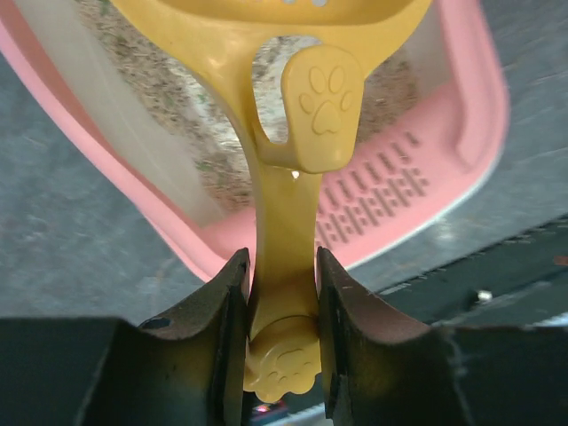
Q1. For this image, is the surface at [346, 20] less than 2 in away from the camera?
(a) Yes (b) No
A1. (b)

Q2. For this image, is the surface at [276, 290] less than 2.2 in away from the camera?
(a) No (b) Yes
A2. (a)

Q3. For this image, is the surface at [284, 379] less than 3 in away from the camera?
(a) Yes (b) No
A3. (b)

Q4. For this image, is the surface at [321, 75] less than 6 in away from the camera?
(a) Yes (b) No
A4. (a)

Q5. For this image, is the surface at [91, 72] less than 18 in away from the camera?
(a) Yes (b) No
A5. (a)

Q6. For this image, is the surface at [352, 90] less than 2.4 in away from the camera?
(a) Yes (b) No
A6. (b)

